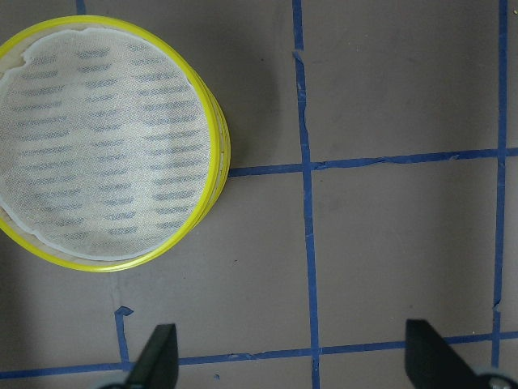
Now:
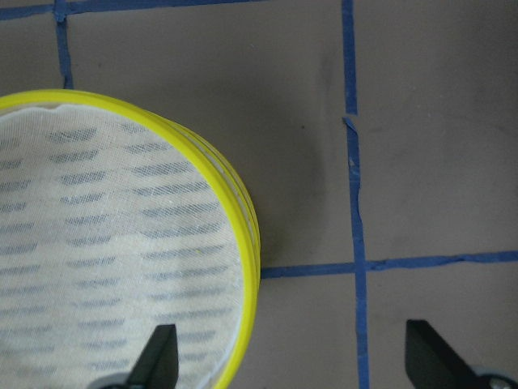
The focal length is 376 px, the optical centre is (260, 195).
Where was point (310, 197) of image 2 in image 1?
[268, 113]
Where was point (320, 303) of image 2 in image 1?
[276, 195]
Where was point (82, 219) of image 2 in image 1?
[101, 112]
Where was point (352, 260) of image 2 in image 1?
[300, 162]
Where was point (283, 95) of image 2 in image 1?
[247, 34]
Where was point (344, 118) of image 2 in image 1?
[293, 52]
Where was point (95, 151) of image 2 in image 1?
[110, 64]
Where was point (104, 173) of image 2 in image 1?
[115, 79]
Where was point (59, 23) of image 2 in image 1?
out of view
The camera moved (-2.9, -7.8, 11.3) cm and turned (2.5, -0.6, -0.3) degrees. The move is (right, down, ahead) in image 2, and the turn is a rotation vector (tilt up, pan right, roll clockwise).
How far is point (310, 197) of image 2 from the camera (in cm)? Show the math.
Same point in image 1: (268, 113)
Lens distortion: small
With the camera's turn undone = (268, 113) rotated by (-2.5, 0.6, 0.3) degrees = (272, 130)
Parallax in y = 130 − 197 = -67 px
Pixels from centre = 130 − 195 = -65 px
Depth = (focal length × move down − pixels from centre × move ahead) / parallax = (376 × (-7.8) − (-65) × 11.3) / (-67) = (-2932.8 − (-734.5)) / (-67) = -2198.3 / (-67) = 32.8 cm
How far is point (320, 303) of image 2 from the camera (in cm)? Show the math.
Same point in image 1: (276, 195)
Lens distortion: small
With the camera's turn undone = (276, 195) rotated by (-2.5, 0.6, 0.3) degrees = (280, 212)
Parallax in y = 212 − 303 = -91 px
Pixels from centre = 212 − 195 = 17 px
Depth = (focal length × move down − pixels from centre × move ahead) / parallax = (376 × (-7.8) − 17 × 11.3) / (-91) = (-2932.8 − 192.1) / (-91) = -3124.9 / (-91) = 34.3 cm
